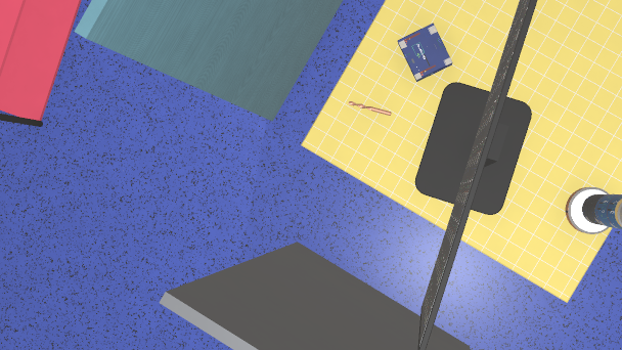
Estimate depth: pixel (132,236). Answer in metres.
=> 2.29m
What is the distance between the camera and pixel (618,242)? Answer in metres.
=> 2.05m
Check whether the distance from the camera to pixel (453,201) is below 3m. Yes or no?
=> Yes
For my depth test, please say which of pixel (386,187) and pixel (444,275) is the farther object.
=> Pixel (386,187)
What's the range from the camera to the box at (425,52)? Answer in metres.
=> 1.33m
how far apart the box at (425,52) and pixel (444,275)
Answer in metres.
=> 0.56m
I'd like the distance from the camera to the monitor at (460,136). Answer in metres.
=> 1.34m
